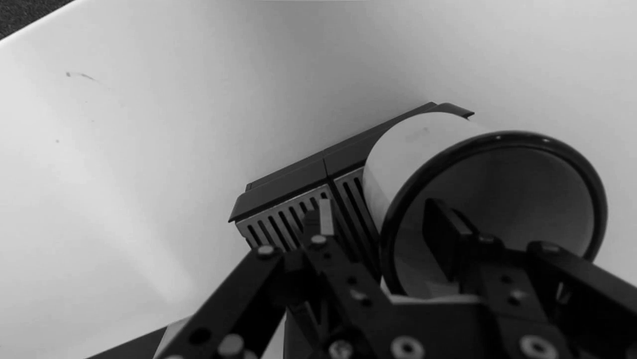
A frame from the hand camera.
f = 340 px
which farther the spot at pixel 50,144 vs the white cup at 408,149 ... spot at pixel 50,144
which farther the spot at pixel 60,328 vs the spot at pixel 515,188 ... spot at pixel 60,328
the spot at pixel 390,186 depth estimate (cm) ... 15.3
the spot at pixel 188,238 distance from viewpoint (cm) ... 30.9
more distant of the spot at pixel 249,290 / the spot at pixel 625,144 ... spot at pixel 625,144
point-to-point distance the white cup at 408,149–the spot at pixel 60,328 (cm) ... 38.1
